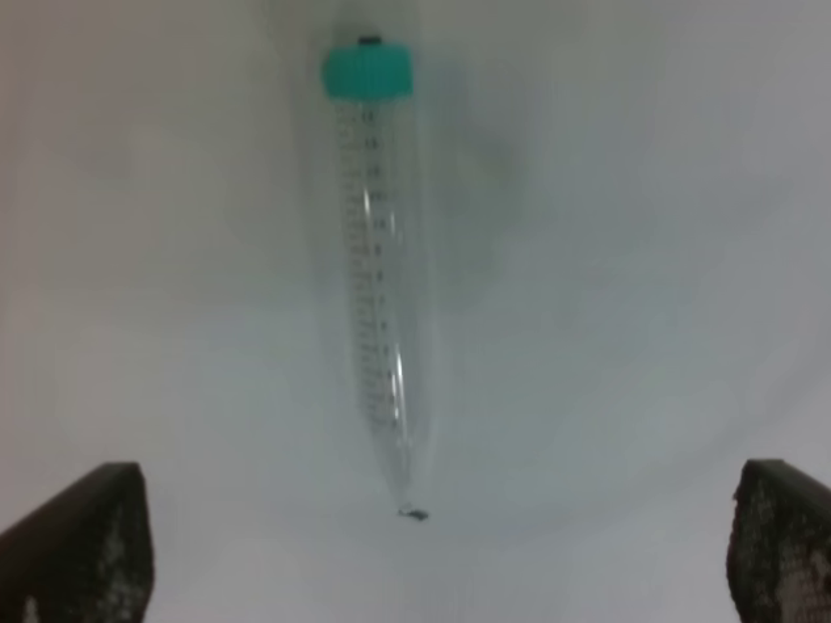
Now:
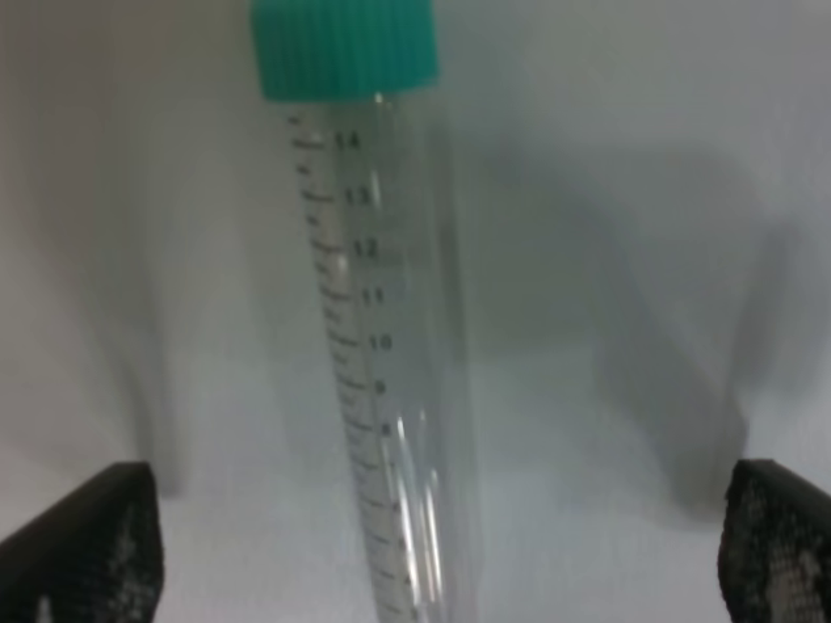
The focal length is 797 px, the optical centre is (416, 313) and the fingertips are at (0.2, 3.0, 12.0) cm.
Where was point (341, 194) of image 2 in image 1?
[363, 146]
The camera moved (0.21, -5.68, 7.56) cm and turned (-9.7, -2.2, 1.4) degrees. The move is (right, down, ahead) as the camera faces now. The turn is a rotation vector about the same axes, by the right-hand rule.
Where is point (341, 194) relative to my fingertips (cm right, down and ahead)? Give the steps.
Match in image 1: (363, 146)
Lens distortion: small
Corrected for the turn = (363, 146) rotated by (9.7, 2.2, -1.4) degrees = (386, 0)
Disparity in y = 0 - 194 = -194 px
Pixels from centre = 0 - 313 = -313 px
Depth = (focal length * move down - pixels from centre * move ahead) / disparity = (797 * (-5.68) - (-313) * 7.56) / (-194) = (-4526.96 - (-2366.28)) / (-194) = -2160.68 / (-194) = 11.1 cm
Right of the camera = (x - centre x) * depth / focal length = (341 - 416) * 11.1 / 797 = -1.0 cm
Down from the camera = (y - centre y) * depth / focal length = (194 - 313) * 11.1 / 797 = -1.7 cm
From the fingertips = (right, down, depth) - fingertips = (-1.0, -1.7, 11.1) - (0.2, 3.0, 12.0) = (-1.2, -4.7, -0.9) cm
Between the fingers? no
